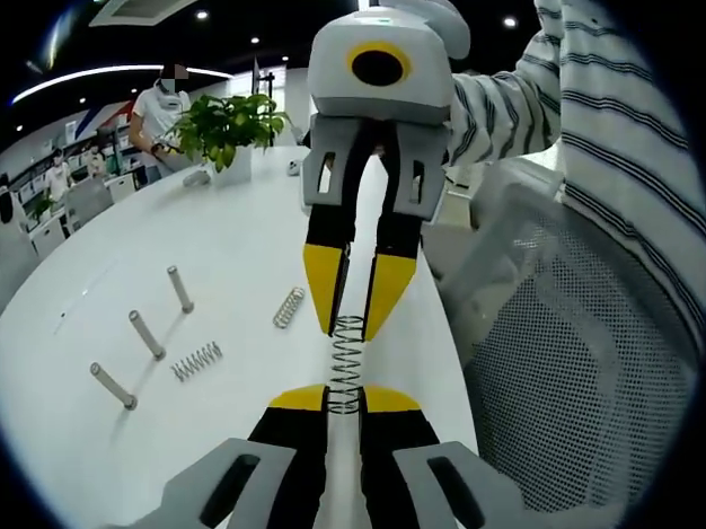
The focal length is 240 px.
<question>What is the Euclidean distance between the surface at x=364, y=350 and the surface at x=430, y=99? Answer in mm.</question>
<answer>Roughly 200 mm.</answer>
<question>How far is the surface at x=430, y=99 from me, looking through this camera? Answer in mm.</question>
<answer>Roughly 96 mm.</answer>
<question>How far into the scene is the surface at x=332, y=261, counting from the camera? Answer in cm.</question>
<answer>Roughly 12.0 cm.</answer>
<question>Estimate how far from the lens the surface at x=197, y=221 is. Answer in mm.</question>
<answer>Roughly 436 mm.</answer>
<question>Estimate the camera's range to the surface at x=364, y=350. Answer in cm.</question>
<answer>Roughly 20.9 cm.</answer>
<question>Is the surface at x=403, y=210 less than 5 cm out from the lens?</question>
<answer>No.</answer>
